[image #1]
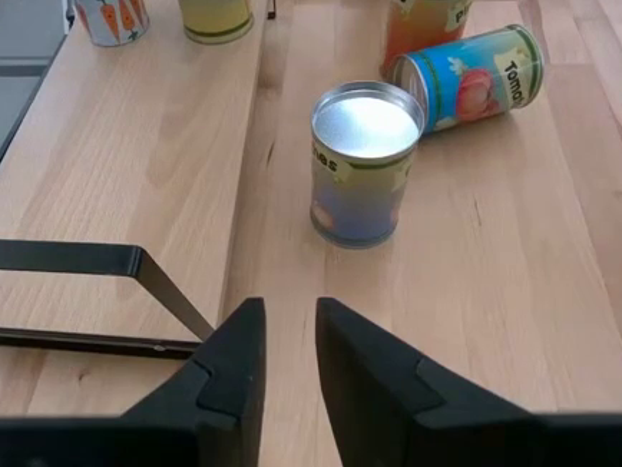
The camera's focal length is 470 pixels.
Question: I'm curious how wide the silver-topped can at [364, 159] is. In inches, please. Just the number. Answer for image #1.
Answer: 2.4

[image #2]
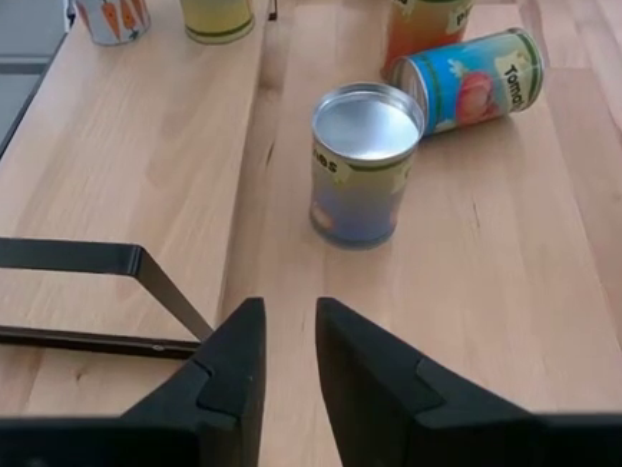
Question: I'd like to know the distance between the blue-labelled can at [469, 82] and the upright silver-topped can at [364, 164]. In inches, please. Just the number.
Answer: 5.9

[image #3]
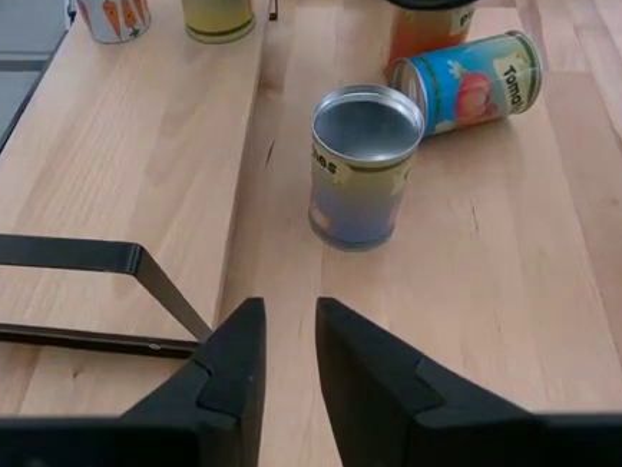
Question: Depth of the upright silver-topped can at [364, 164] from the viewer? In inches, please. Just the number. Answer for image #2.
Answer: 10.6

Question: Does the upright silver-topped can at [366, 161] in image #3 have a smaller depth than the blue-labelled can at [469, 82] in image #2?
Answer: Yes.

